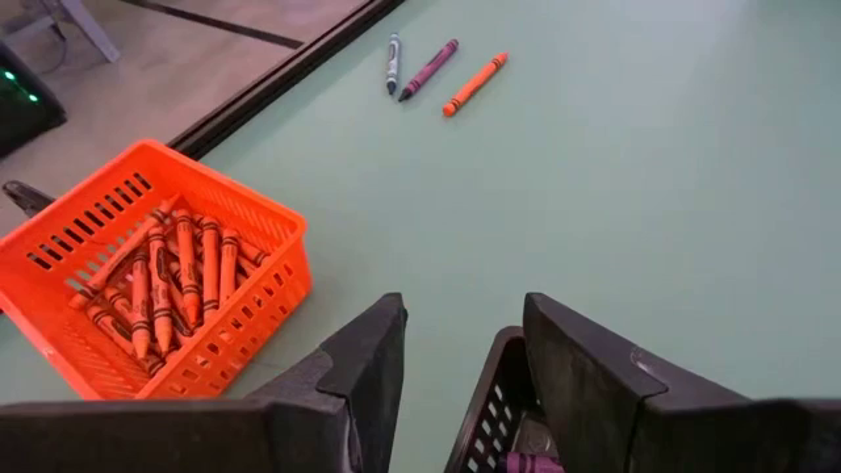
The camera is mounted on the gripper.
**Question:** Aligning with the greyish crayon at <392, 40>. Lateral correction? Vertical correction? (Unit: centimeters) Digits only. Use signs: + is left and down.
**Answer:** (+4.0, -9.4)

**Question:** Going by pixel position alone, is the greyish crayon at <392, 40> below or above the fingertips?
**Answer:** above

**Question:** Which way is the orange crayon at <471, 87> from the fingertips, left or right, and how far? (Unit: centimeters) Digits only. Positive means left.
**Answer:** -2.4

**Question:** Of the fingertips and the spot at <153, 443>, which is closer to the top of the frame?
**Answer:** the fingertips

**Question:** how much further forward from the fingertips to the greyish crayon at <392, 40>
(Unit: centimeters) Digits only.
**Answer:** 31.4

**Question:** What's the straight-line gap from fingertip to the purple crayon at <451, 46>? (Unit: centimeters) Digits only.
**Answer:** 30.5

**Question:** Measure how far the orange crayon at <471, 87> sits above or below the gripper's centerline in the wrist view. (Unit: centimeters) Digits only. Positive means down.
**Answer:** -5.5

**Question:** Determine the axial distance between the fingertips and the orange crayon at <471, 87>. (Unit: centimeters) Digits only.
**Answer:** 24.2

